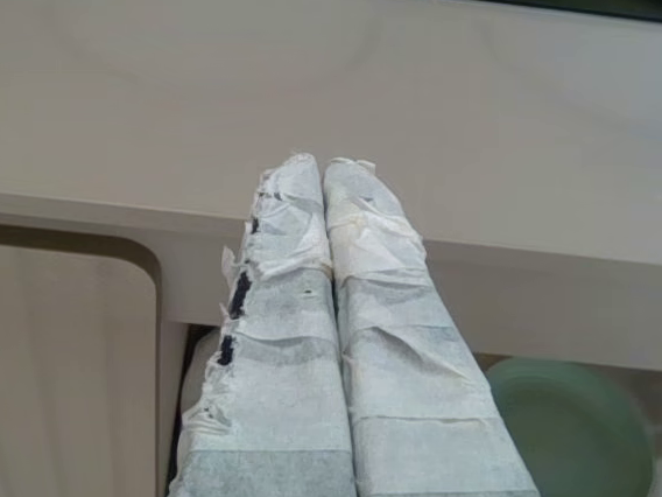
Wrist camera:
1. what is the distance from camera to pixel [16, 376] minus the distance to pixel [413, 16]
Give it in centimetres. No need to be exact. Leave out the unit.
-9
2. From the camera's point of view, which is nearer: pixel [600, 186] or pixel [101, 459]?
pixel [600, 186]
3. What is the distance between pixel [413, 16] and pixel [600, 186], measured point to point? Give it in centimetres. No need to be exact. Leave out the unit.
20
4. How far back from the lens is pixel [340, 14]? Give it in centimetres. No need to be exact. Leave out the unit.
55
